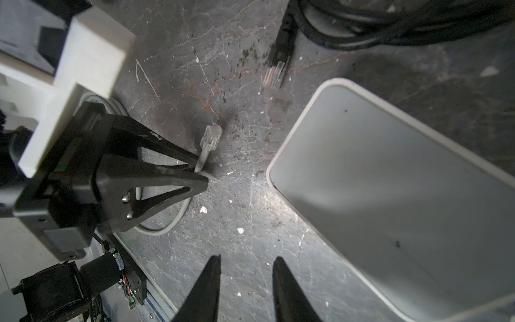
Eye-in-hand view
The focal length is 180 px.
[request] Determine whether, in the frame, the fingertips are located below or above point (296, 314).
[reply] above
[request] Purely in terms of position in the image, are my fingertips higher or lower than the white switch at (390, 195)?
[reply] lower
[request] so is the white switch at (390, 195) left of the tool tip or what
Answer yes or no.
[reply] no
